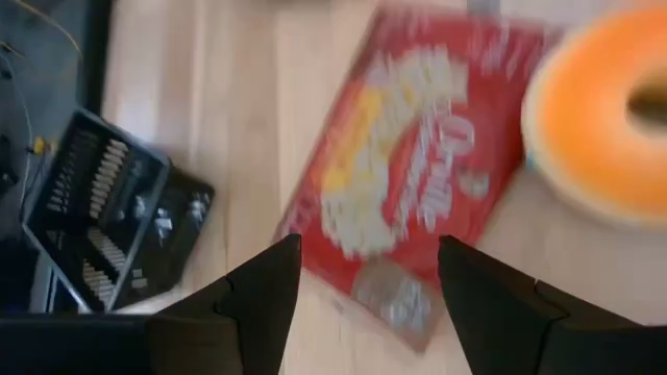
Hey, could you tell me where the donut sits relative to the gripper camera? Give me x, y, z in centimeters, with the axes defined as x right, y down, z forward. (9.5, -2.3, 12.4)
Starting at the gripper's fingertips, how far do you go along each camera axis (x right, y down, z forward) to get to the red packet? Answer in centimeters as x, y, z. (3.4, -3.7, 7.1)
